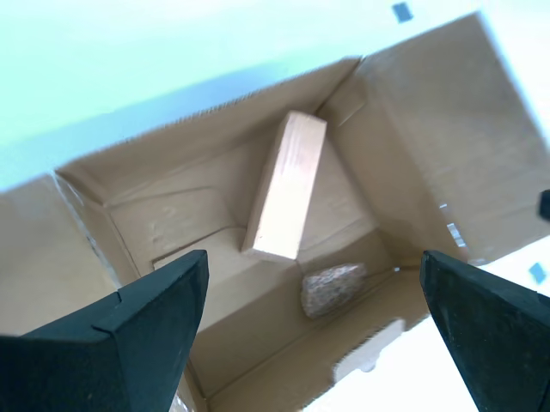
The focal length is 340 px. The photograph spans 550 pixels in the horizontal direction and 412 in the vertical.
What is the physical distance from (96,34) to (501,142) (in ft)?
1.203

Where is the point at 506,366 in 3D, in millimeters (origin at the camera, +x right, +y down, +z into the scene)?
(48, 34, 70)

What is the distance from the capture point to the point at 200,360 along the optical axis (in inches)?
11.61

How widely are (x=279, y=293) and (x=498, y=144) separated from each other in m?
0.219

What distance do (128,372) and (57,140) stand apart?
30.4cm

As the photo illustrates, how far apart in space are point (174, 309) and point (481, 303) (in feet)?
0.236

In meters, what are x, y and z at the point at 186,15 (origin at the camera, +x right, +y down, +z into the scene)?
(-0.099, -0.201, 0.347)

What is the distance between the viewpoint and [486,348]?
7.5cm

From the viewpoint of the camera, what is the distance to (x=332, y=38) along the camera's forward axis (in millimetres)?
388

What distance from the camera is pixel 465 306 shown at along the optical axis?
8.2 centimetres

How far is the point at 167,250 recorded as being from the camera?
0.301m

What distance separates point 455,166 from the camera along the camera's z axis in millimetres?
253

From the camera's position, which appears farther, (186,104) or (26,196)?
(186,104)

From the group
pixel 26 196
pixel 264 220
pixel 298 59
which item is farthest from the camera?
pixel 298 59

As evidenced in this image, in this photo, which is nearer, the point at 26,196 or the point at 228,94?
the point at 26,196

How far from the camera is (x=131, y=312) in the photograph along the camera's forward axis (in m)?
0.066

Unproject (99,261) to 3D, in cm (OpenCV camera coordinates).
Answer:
(-10.4, 3.1, 19.1)

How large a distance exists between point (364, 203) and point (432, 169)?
100mm

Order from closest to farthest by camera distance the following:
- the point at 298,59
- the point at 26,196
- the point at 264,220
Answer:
the point at 26,196
the point at 264,220
the point at 298,59

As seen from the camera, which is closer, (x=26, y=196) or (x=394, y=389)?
(x=26, y=196)

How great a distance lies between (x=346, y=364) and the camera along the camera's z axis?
0.713 feet

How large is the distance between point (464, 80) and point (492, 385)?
0.721 feet

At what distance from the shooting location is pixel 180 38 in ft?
1.118
